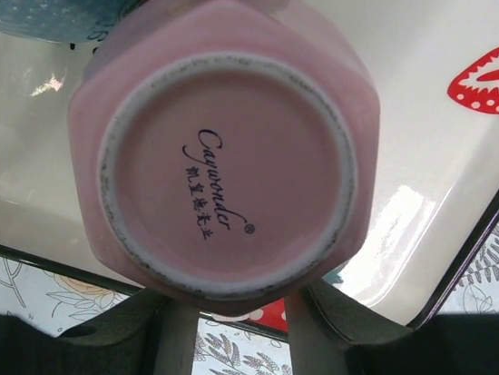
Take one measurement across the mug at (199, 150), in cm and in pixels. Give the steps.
Actual size: about 6.0 cm
Edges: (71, 153), (376, 147)
Apparent size = sqrt((376 - 71)^2 + (153 - 147)^2) = 305 px
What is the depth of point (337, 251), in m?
0.079
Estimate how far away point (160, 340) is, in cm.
7.4
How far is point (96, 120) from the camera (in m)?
0.071
